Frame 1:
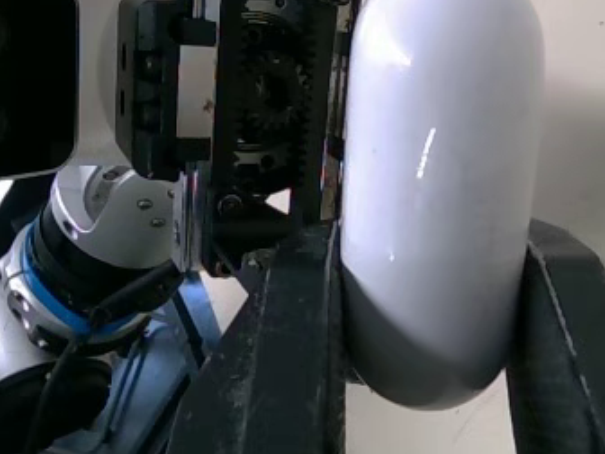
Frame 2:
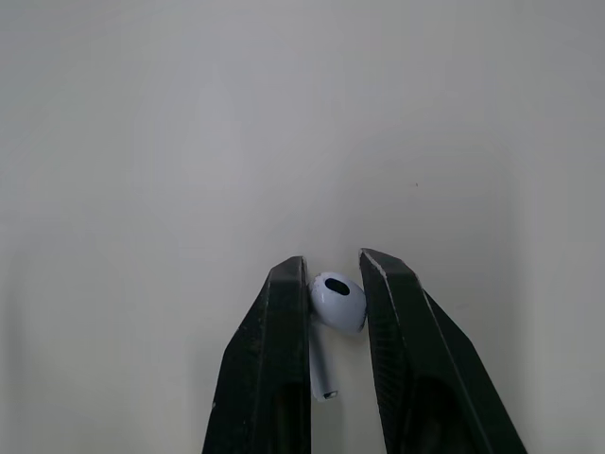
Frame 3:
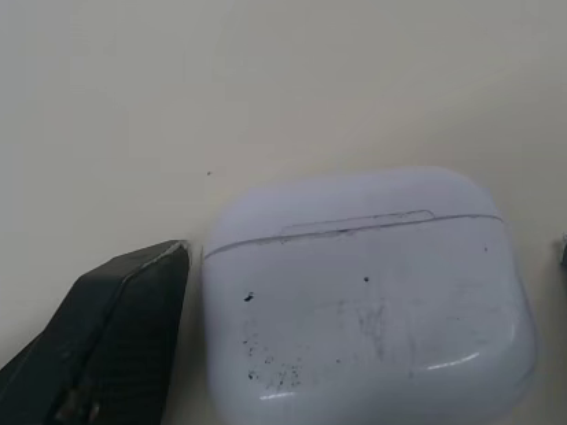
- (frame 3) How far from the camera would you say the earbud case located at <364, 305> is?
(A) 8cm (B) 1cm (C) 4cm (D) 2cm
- A
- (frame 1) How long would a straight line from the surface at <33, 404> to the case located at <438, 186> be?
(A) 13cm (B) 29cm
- B
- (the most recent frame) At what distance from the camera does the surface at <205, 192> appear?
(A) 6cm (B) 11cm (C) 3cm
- B
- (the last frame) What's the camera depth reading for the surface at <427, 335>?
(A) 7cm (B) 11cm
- A
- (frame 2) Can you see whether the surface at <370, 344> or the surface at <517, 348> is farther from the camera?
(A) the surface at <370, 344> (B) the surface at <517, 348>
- B
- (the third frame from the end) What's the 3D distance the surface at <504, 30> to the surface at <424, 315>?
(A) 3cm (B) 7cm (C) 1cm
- A
